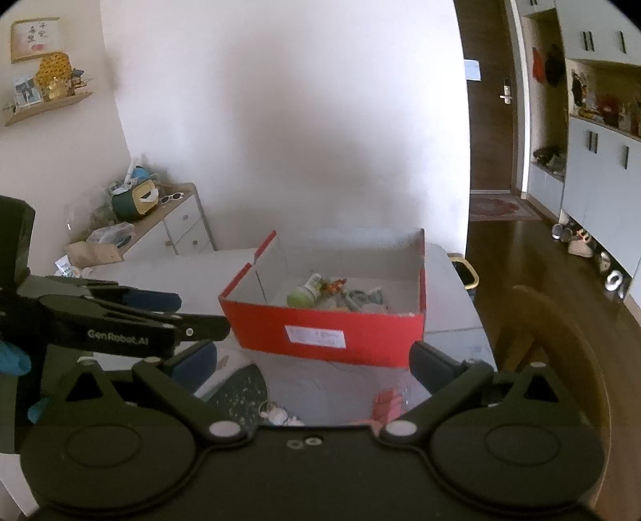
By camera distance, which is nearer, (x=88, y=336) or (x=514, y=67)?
(x=88, y=336)

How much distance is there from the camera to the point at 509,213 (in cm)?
208.5

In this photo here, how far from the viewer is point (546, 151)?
1893 mm

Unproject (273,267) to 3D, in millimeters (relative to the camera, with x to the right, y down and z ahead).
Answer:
(-74, -9, 534)

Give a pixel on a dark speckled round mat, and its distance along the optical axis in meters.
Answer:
(240, 395), 0.372 meters

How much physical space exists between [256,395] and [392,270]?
306 mm

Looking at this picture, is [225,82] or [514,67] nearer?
[225,82]

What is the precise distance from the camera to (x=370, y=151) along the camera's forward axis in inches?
43.68

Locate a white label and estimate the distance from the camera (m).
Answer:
(315, 336), 0.369 m

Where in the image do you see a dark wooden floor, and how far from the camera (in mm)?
[517,245], 1751 mm

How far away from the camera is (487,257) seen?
171.2 centimetres

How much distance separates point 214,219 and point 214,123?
467mm

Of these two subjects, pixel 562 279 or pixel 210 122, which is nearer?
pixel 210 122

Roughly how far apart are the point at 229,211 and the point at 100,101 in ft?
2.864

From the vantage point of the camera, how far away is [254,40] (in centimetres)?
88.6

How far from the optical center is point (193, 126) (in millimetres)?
1114

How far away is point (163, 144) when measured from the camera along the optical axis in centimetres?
117.1

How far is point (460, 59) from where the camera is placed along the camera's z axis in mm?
818

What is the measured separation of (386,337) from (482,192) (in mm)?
2724

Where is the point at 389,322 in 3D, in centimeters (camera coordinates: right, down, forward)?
(8.2, 5.3, 31.7)
